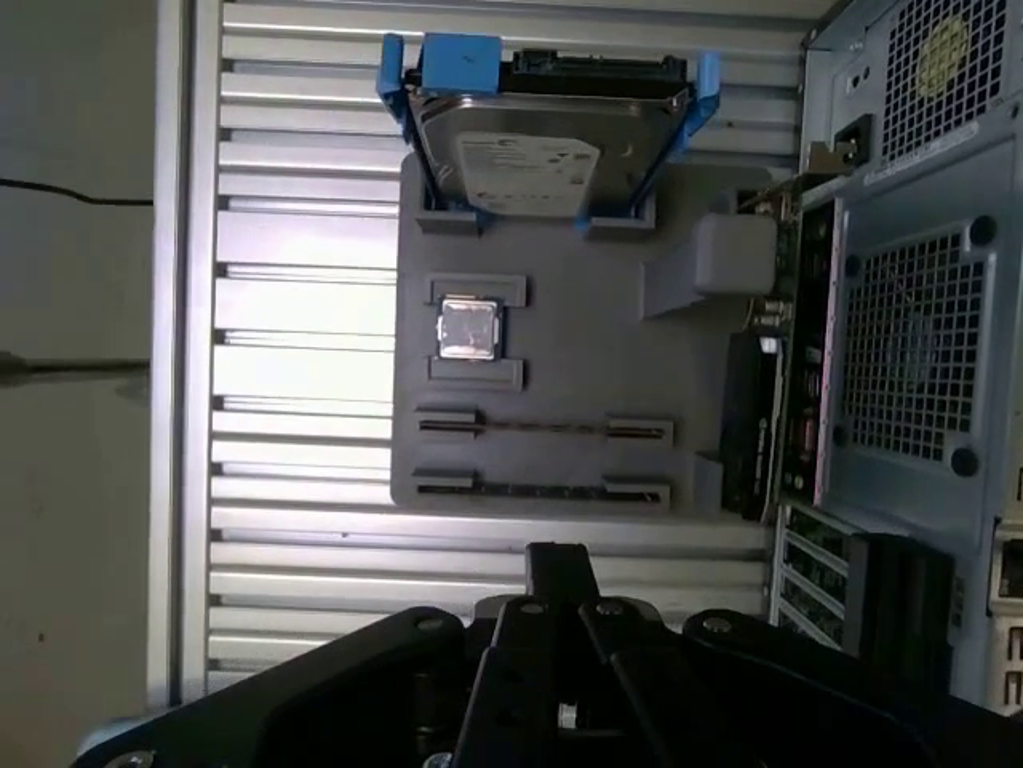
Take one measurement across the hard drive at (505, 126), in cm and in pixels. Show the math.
Actual size ~ 11.0 cm
Edge pixels: (399, 118), (687, 141)
Size in the image = sqrt((687 - 399)**2 + (141 - 118)**2) = 289 px
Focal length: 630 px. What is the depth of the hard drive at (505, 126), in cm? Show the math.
Distance = focal length * actual size / size in the image = 630 * 11.0 / 289 = 24.0 cm
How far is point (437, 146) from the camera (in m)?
0.256
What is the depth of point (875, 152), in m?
0.311
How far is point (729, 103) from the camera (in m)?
0.368
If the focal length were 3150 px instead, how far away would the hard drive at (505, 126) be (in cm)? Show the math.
Distance = focal length * actual size / size in the image = 3150 * 11.0 / 289 = 119.9 cm
